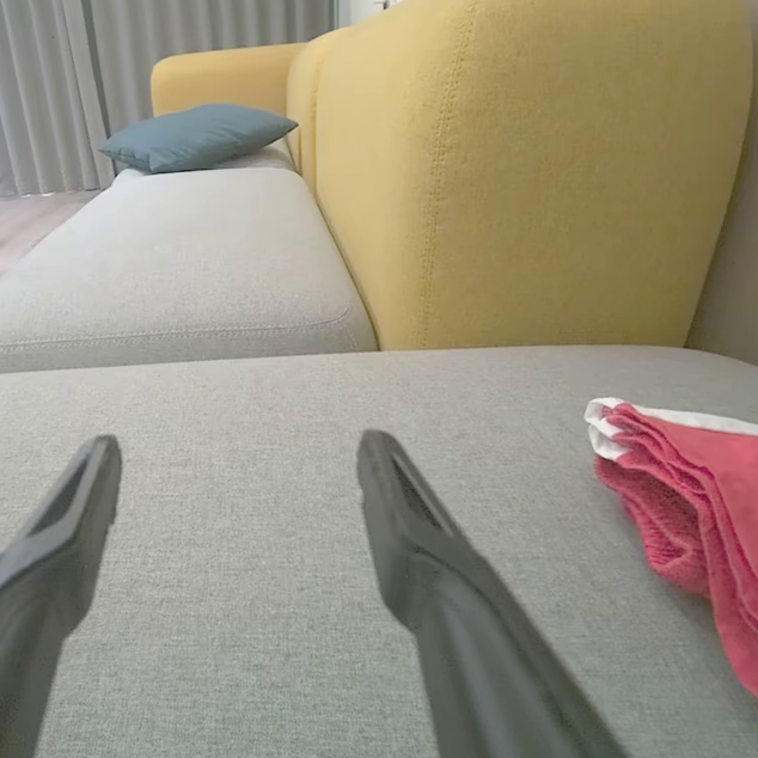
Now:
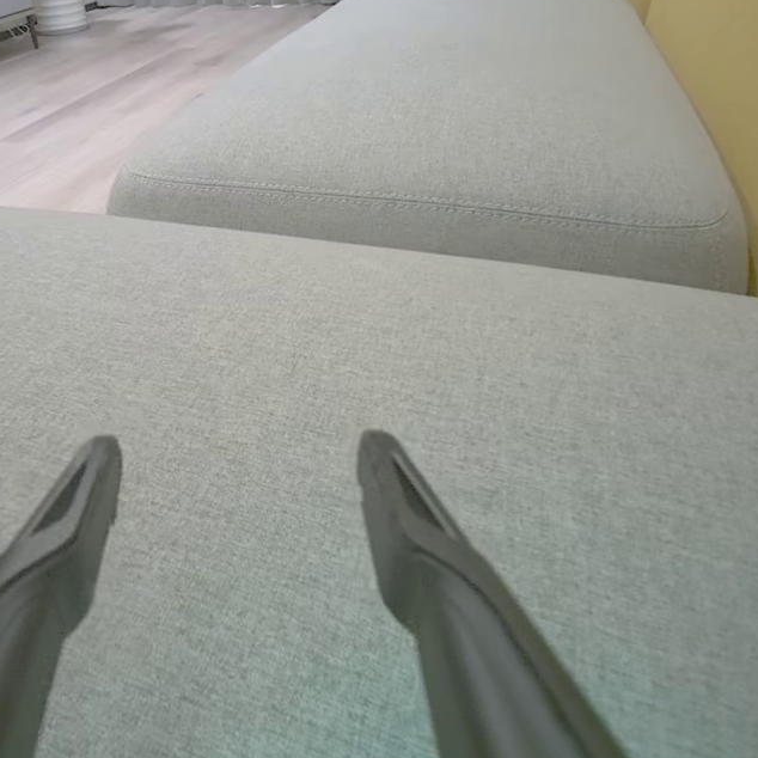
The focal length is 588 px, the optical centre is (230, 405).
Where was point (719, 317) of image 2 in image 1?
[313, 365]
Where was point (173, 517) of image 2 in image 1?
[26, 510]
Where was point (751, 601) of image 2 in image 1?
[298, 471]
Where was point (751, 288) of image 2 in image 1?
[378, 347]
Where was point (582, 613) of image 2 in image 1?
[226, 493]
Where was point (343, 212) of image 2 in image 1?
[115, 349]
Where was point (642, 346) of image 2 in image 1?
[269, 385]
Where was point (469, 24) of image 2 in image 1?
[187, 210]
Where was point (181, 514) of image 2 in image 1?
[30, 508]
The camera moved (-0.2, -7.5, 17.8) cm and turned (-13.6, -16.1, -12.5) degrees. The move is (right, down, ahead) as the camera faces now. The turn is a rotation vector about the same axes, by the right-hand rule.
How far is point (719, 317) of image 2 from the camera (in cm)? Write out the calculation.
In image 1: (313, 365)
Lens distortion: too large to triangulate
Depth ≈ 26.3 cm
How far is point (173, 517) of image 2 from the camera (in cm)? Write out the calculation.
In image 1: (26, 510)
Lens distortion: small
Without the rotation = (26, 510) rotated by (13.6, 16.1, 12.5) degrees = (197, 341)
Parallax in y = 341 - 517 = -176 px
Pixels from centre = 341 - 405 = -64 px
Depth = (focal length * move down - pixels from centre * move ahead) / parallax = (588 * (-7.5) - (-64) * 17.8) / (-176) = (-4410 - (-1139.2)) / (-176) = -3270.8 / (-176) = 18.6 cm
